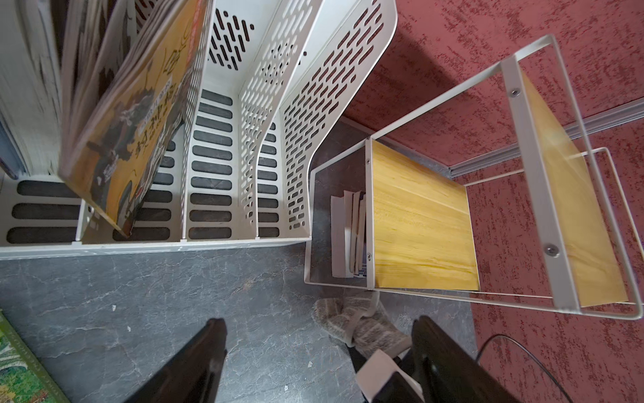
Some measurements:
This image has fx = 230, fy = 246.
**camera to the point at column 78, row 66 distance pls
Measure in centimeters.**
Around 10.8 cm

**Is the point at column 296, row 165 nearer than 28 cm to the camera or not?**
No

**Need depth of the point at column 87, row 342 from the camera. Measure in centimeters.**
Around 24.6 cm

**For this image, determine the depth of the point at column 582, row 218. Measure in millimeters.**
Around 227 mm

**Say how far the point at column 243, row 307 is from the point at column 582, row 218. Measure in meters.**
Around 0.420 m

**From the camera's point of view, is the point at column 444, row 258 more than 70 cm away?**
No

